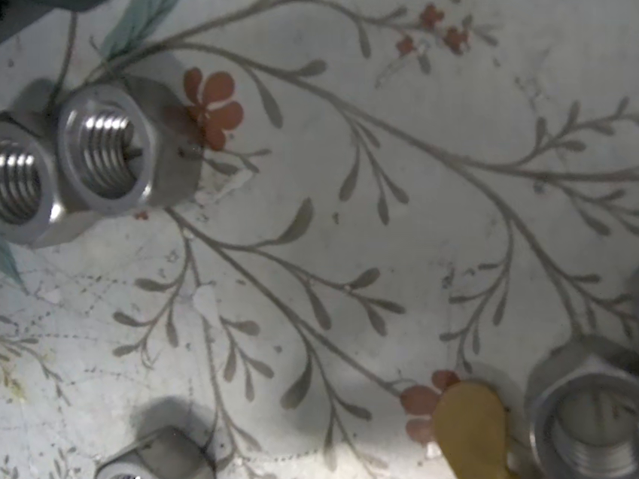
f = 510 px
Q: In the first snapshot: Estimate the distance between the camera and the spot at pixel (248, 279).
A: Approx. 11 centimetres
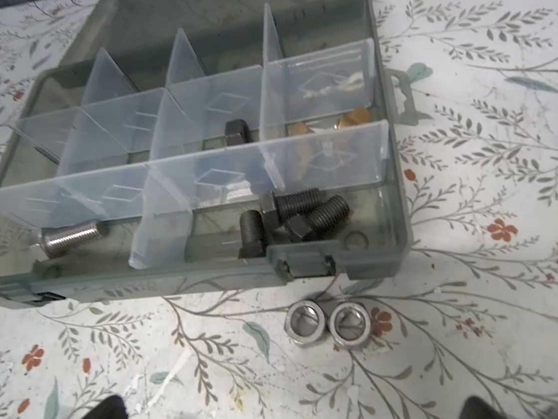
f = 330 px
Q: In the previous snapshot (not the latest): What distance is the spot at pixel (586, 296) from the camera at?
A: Approx. 8 centimetres
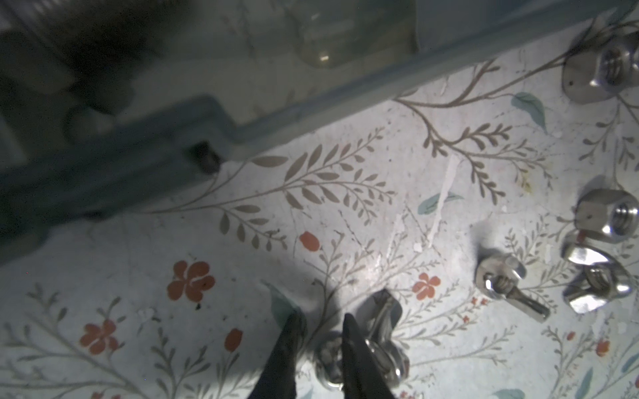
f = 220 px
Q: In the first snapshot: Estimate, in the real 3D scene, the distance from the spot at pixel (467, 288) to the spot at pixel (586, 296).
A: Approx. 2 centimetres
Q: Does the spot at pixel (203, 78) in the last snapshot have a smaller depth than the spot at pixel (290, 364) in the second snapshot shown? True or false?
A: True
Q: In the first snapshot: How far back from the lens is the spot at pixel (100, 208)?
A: Approx. 11 centimetres
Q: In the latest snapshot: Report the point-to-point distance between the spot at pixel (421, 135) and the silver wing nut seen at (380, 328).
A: Approx. 8 centimetres
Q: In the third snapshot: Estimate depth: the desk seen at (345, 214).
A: Approx. 10 centimetres
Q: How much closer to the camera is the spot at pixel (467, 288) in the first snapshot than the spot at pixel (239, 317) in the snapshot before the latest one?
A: 12 centimetres
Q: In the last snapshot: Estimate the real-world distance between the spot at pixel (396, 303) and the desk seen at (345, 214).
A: Approx. 5 centimetres
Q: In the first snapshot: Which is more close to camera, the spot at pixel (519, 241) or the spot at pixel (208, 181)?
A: The spot at pixel (519, 241)
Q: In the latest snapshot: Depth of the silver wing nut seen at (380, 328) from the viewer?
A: Approx. 10 centimetres
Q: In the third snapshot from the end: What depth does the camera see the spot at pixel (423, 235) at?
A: Approx. 9 centimetres
